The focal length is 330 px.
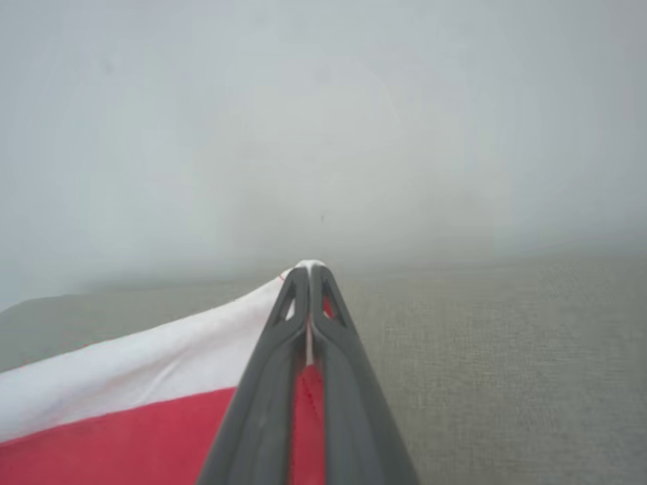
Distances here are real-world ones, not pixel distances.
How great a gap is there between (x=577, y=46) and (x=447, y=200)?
17.8 centimetres

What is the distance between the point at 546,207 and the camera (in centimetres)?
38.3

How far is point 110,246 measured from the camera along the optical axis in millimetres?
570

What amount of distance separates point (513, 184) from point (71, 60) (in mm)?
518

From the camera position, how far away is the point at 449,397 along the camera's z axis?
23.4 cm

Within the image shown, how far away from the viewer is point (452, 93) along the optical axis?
1.092 feet

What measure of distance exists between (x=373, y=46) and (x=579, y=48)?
0.18 metres

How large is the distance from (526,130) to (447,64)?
10.5cm

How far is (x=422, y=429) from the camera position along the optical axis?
221mm

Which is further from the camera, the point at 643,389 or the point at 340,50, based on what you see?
the point at 340,50

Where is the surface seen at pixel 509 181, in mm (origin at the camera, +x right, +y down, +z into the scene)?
(206, -67, 374)

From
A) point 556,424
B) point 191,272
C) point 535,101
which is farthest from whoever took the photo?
point 191,272

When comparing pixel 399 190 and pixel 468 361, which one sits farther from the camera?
pixel 399 190

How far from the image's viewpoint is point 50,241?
589 millimetres

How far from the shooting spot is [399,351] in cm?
27.8

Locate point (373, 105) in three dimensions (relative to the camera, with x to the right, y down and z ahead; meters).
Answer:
(0.050, -0.140, 0.353)

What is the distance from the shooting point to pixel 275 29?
1.074ft
